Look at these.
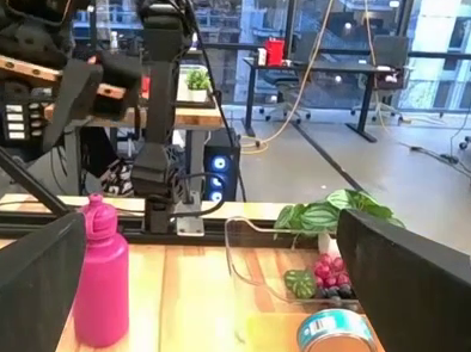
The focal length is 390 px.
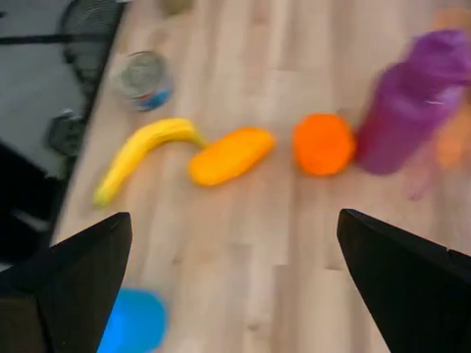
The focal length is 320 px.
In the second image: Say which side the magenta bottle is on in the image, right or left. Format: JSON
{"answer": "right"}
